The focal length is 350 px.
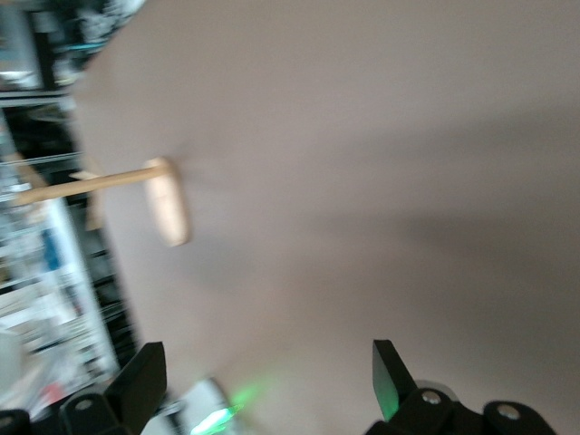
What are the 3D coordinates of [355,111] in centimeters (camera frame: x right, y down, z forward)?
(7.2, -12.2, 39.7)

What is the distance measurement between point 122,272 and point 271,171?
1.12m

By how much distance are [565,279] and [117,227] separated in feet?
4.32

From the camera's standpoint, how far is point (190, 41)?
1.972 feet

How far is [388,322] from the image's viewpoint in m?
0.45

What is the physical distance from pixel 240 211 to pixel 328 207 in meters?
0.22

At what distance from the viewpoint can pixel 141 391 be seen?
12.5 cm

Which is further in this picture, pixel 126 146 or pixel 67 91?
pixel 67 91

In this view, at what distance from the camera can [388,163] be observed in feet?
1.26

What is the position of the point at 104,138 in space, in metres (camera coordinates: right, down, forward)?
(-0.592, -0.255, 1.098)

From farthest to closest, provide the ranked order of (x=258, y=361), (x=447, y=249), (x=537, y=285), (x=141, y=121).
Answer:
(x=141, y=121) → (x=258, y=361) → (x=447, y=249) → (x=537, y=285)

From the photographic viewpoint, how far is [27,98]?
117.6 cm

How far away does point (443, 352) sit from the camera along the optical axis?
400 millimetres

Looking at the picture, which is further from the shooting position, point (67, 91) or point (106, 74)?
point (67, 91)

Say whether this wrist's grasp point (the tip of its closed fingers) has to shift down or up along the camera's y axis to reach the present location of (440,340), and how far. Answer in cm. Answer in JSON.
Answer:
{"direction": "down", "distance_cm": 7.9}

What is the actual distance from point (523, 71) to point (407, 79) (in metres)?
0.10

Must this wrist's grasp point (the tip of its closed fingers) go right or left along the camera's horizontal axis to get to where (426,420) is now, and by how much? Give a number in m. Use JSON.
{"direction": "right", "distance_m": 0.047}

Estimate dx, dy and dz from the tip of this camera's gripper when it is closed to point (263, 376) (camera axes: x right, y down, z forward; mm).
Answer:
(-52, 280, 590)

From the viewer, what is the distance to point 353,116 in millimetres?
401

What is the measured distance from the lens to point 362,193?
1.385 ft

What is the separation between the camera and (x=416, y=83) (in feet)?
1.11

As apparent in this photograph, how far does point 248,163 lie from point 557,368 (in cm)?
46.6

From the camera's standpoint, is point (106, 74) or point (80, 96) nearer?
point (106, 74)

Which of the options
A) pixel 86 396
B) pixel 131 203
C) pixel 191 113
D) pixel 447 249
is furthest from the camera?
pixel 131 203

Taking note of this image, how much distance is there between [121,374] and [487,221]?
0.32 m

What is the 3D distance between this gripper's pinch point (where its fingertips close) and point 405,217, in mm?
269

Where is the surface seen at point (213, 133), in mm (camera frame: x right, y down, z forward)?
(-142, -153, 630)
